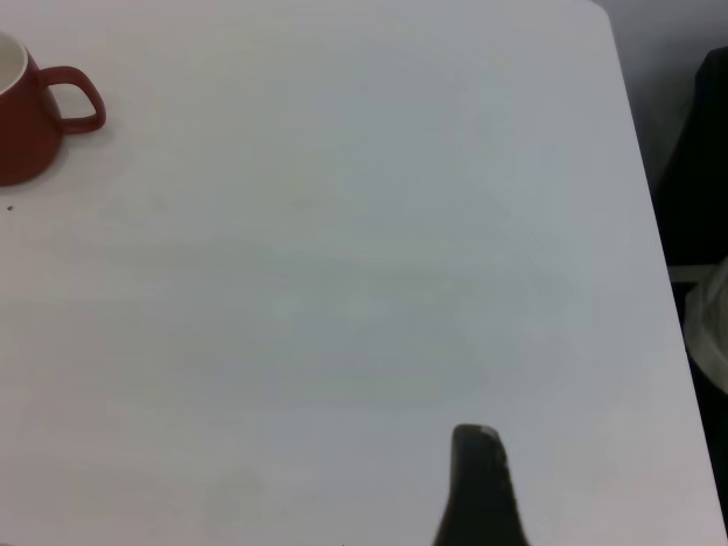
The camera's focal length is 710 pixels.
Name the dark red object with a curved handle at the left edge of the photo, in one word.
Mug
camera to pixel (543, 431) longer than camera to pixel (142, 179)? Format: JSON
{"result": false}
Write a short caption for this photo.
Red mug on a white table
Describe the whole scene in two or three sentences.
A mostly bare white tabletop fills the view, with a dark red mug partly cut off at the upper left and a tiny dark speck just below it. A blurry black gripper finger pokes in from the bottom edge. Beyond the table's right edge are dark shapes and part of a pale grey object.
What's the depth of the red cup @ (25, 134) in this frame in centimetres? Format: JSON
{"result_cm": 51.2}
